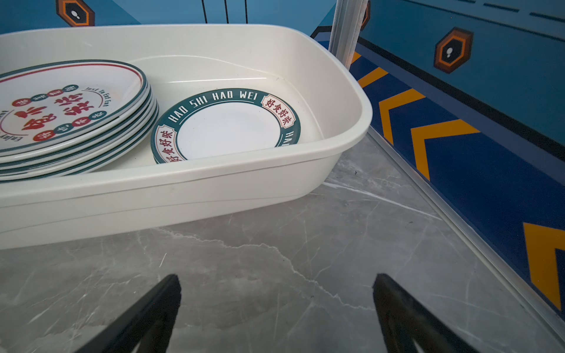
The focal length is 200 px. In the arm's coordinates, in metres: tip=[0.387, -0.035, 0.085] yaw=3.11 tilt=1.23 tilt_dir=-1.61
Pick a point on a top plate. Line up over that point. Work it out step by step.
Top plate: pixel (59, 99)
Where the gripper would land: (272, 317)
Gap right in the image ≈ -0.276 m
Gap up in the image ≈ 0.212 m
Image right, in the arm's axes = (cos(yaw), sin(yaw)) = (cos(3.11), sin(3.11)) = (-1.000, 0.032)
Image up, in the arm's axes = (-sin(yaw), cos(yaw)) = (-0.032, -1.000)
Move = gap right · image right + gap up · image up = -0.276 · (-1.000, 0.032) + 0.212 · (-0.032, -1.000) = (0.269, -0.221) m
New position = tip + move = (0.387, -0.035) + (0.269, -0.221) = (0.656, -0.256) m
Distance to move = √(0.269² + (-0.221)²) = 0.348 m
Lined up before moving (within 0.02 m)? 0.348 ≥ 0.02, so no
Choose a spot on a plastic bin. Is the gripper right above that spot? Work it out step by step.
Plastic bin: pixel (136, 195)
Where the gripper would land: (272, 317)
Gap right in the image ≈ -0.093 m
Gap up in the image ≈ 0.053 m
Image right, in the arm's axes = (cos(yaw), sin(yaw)) = (cos(3.11), sin(3.11)) = (-1.000, 0.032)
Image up, in the arm's axes = (-sin(yaw), cos(yaw)) = (-0.032, -1.000)
Move = gap right · image right + gap up · image up = -0.093 · (-1.000, 0.032) + 0.053 · (-0.032, -1.000) = (0.091, -0.056) m
New position = tip + move = (0.387, -0.035) + (0.091, -0.056) = (0.478, -0.091) m
Distance to move = √(0.091² + (-0.056)²) = 0.107 m
Lined up (within 0.02 m)? 0.107 ≥ 0.02, so no
